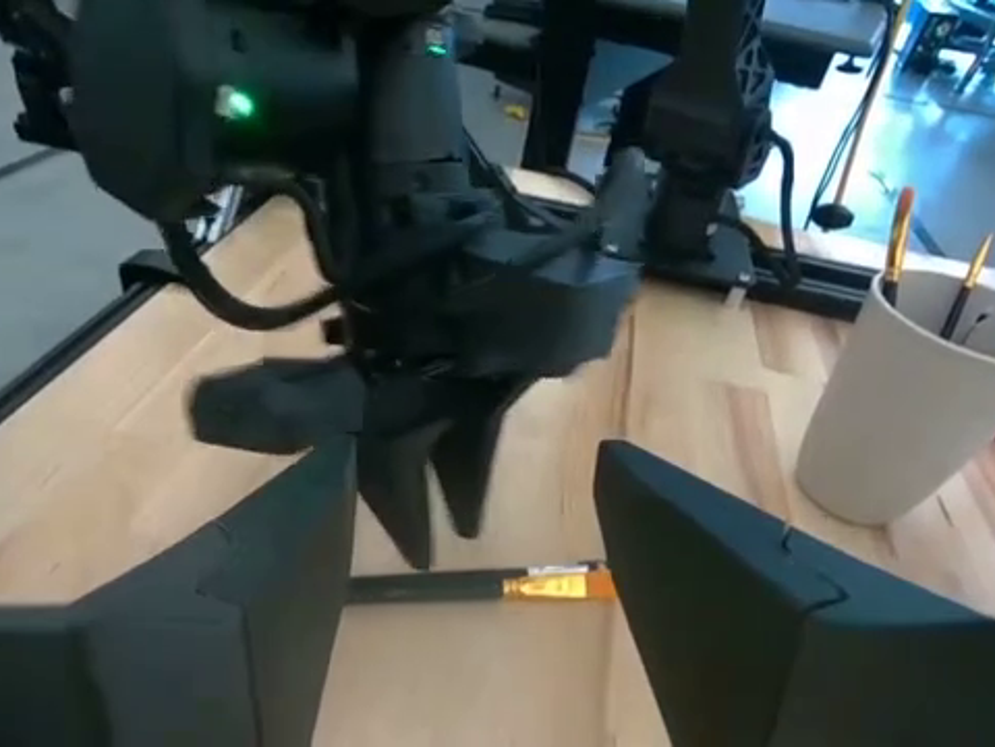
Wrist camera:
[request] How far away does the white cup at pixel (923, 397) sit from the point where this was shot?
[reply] approximately 30.7 cm
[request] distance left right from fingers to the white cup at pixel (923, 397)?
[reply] right 22.0 cm
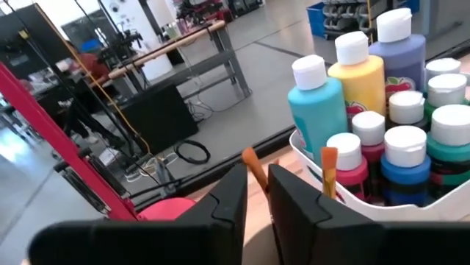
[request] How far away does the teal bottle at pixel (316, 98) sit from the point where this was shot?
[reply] approximately 20.7 cm
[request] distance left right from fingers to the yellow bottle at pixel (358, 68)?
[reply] right 10.1 cm
